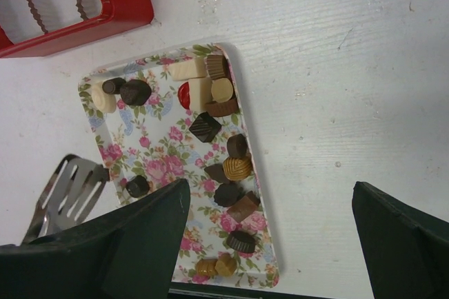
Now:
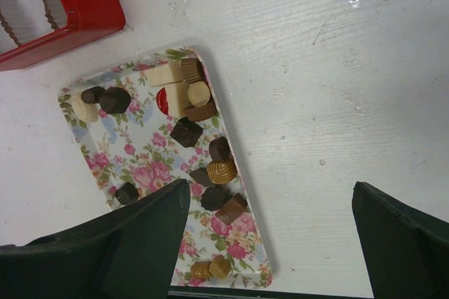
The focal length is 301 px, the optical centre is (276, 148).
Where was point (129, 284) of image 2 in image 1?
on the gripper
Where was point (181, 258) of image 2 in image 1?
[186, 255]
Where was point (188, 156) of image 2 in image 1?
[204, 151]
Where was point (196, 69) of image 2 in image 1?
[222, 65]
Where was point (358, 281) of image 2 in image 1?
[364, 285]
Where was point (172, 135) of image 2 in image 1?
[190, 129]
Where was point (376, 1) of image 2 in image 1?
[403, 11]
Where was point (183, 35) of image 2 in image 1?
[210, 32]
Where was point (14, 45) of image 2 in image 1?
[41, 33]
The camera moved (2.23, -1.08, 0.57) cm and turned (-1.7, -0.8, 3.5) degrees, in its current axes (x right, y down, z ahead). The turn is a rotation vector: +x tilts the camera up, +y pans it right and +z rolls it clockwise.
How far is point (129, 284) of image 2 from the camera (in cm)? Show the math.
Match in image 1: it moves with the camera, so can't triangulate
Depth by eye ≈ 8.8 cm
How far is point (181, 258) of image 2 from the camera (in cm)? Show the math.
Match in image 1: (186, 255)
Lens distortion: small
With the camera's turn undone = (186, 255) rotated by (1.7, 0.8, -3.5) degrees = (198, 250)
Parallax in x = 198 − 181 = 17 px
Pixels from centre = 198 − 276 = -78 px
Depth = (focal length × move right − pixels from centre × move ahead) / parallax = (301 × 2.23 − (-78) × 0.57) / 17 = (671.23 − (-44.46)) / 17 = 715.69 / 17 = 42.1 cm
